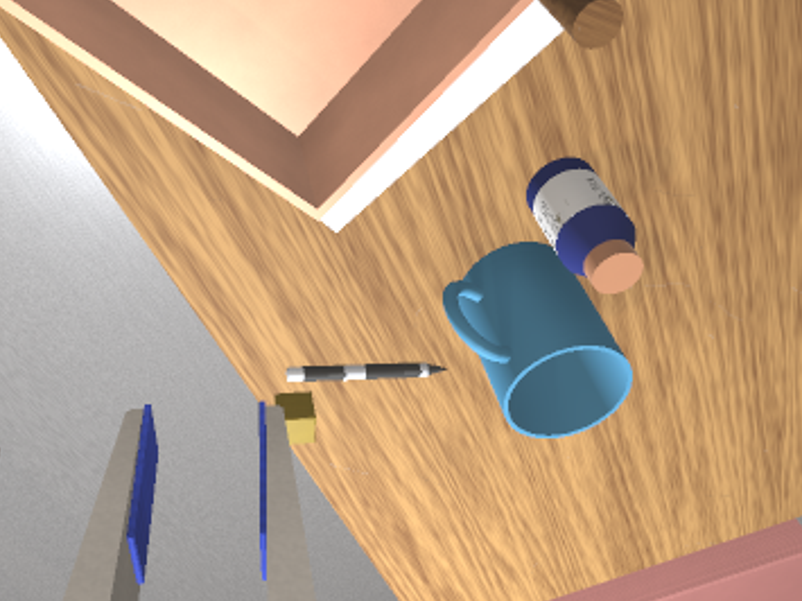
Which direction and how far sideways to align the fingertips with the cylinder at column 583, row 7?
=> right by 15.6 centimeters
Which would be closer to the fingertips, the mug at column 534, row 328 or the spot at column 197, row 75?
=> the spot at column 197, row 75
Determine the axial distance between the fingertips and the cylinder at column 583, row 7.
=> 31.2 centimeters
